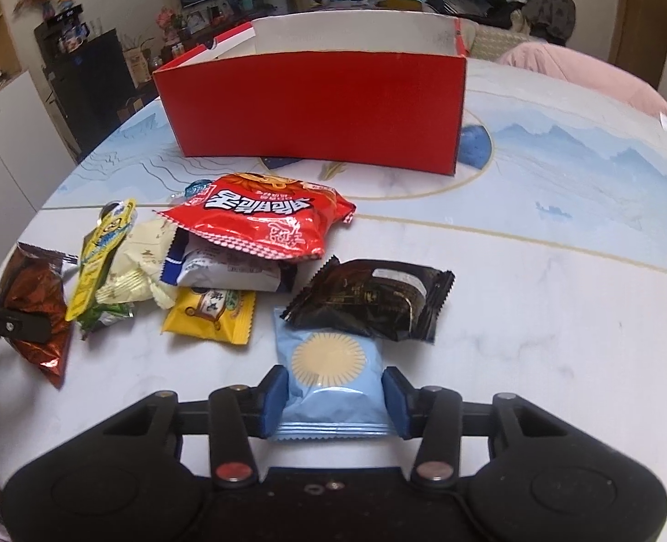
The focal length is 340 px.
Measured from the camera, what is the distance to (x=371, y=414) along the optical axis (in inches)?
5.01

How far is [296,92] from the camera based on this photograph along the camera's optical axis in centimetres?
24.4

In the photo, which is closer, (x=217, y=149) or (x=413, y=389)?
(x=413, y=389)

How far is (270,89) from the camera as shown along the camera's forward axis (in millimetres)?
247

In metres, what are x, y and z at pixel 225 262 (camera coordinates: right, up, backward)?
(-0.059, 0.005, -0.180)

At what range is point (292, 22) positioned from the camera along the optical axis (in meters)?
0.368

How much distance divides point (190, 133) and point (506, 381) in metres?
0.346

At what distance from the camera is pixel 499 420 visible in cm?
7.4

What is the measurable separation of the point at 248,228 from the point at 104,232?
142 mm

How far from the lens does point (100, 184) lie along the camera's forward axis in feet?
1.117

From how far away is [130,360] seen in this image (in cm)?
18.9

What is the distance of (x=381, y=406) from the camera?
128 millimetres

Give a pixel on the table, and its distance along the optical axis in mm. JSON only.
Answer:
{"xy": [550, 326], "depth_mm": 178}

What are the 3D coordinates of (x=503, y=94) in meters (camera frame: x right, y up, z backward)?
(0.234, 0.250, -0.388)

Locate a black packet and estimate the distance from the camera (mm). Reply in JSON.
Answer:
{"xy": [371, 303], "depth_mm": 145}

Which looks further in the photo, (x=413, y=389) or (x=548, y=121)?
(x=548, y=121)

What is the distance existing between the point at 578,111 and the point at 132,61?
8.985 ft

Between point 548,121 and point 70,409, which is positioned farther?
point 548,121

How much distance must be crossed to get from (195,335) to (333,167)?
185 millimetres
